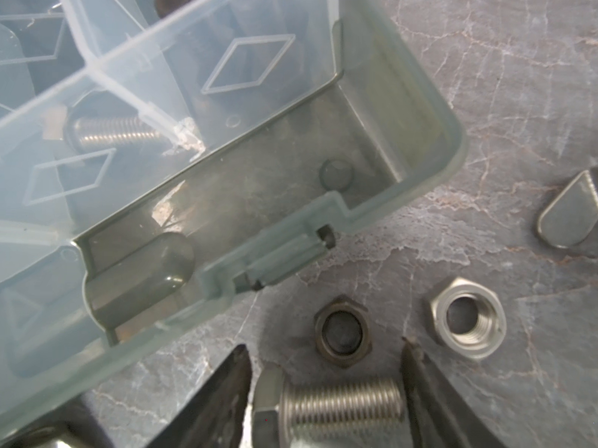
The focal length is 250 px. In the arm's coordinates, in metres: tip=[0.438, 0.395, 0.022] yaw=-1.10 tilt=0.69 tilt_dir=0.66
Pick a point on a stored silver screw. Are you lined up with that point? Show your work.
Stored silver screw: at (314, 413)
Spot straight below the gripper: (321, 359)
Gap right in the image ≈ -0.001 m
Gap up in the image ≈ -0.013 m
Image right, in the arm's axes = (cos(yaw), sin(yaw)) = (cos(-1.10), sin(-1.10)) = (0.454, -0.891)
Image up, in the arm's axes = (-sin(yaw), cos(yaw)) = (0.891, 0.454)
Move = gap right × image right + gap up × image up = -0.001 × (0.454, -0.891) + (-0.013) × (0.891, 0.454) = (-0.012, -0.005) m
New position = tip + move = (0.438, 0.395) + (-0.012, -0.005) = (0.426, 0.390) m
Distance to move = √((-0.012)² + (-0.005)²) = 0.013 m
Lined up (within 0.02 m)? 0.013 < 0.02, so yes
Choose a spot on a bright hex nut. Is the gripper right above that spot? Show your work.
Bright hex nut: at (476, 342)
Spot straight below the gripper: (321, 359)
Gap right in the image ≈ 0.054 m
Gap up in the image ≈ 0.007 m
Image right, in the arm's axes = (cos(yaw), sin(yaw)) = (cos(-1.10), sin(-1.10)) = (0.454, -0.891)
Image up, in the arm's axes = (-sin(yaw), cos(yaw)) = (0.891, 0.454)
Move = gap right × image right + gap up × image up = 0.054 × (0.454, -0.891) + 0.007 × (0.891, 0.454) = (0.031, -0.045) m
New position = tip + move = (0.438, 0.395) + (0.031, -0.045) = (0.469, 0.350) m
Distance to move = √(0.031² + (-0.045)²) = 0.055 m
Lined up (within 0.02 m)? 0.055 ≥ 0.02, so no
